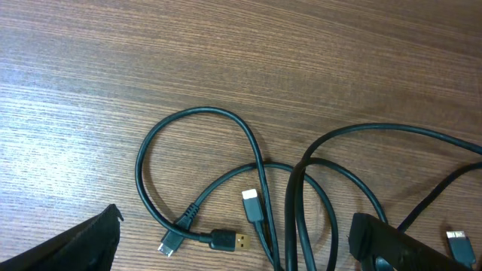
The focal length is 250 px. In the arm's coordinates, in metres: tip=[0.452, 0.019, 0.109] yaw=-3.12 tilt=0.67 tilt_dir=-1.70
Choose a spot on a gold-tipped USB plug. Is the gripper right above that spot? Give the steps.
Gold-tipped USB plug: at (231, 241)
Where the gripper would land: (222, 206)
Offset right in the image ≈ 0.006 m
Offset up in the image ≈ -0.026 m
Image right, in the arm's axes = (cos(yaw), sin(yaw)) = (cos(-3.12), sin(-3.12)) = (-1.000, -0.022)
Image up, in the arm's axes = (-sin(yaw), cos(yaw)) = (0.022, -1.000)
Move = offset right · image right + offset up · image up = 0.006 · (-1.000, -0.022) + (-0.026) · (0.022, -1.000) = (-0.007, 0.026) m
New position = tip + move = (0.452, 0.019) + (-0.007, 0.026) = (0.445, 0.045) m
Distance to move = √((-0.007)² + 0.026²) = 0.027 m
Lined up (within 0.02 m)? 0.027 ≥ 0.02, so no
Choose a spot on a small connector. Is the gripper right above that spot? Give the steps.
Small connector: at (172, 245)
Where the gripper would land: (222, 206)
Offset right in the image ≈ -0.040 m
Offset up in the image ≈ -0.029 m
Image right, in the arm's axes = (cos(yaw), sin(yaw)) = (cos(-3.12), sin(-3.12)) = (-1.000, -0.022)
Image up, in the arm's axes = (-sin(yaw), cos(yaw)) = (0.022, -1.000)
Move = offset right · image right + offset up · image up = -0.040 · (-1.000, -0.022) + (-0.029) · (0.022, -1.000) = (0.039, 0.030) m
New position = tip + move = (0.452, 0.019) + (0.039, 0.030) = (0.491, 0.049) m
Distance to move = √(0.039² + 0.030²) = 0.049 m
Lined up (within 0.02 m)? 0.049 ≥ 0.02, so no
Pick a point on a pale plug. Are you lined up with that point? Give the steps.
Pale plug: at (251, 205)
Where the gripper would land: (222, 206)
Offset right in the image ≈ 0.023 m
Offset up in the image ≈ 0.002 m
Image right, in the arm's axes = (cos(yaw), sin(yaw)) = (cos(-3.12), sin(-3.12)) = (-1.000, -0.022)
Image up, in the arm's axes = (-sin(yaw), cos(yaw)) = (0.022, -1.000)
Move = offset right · image right + offset up · image up = 0.023 · (-1.000, -0.022) + 0.002 · (0.022, -1.000) = (-0.023, -0.003) m
New position = tip + move = (0.452, 0.019) + (-0.023, -0.003) = (0.429, 0.016) m
Distance to move = √((-0.023)² + (-0.003)²) = 0.023 m
Lined up (within 0.02 m)? 0.023 ≥ 0.02, so no
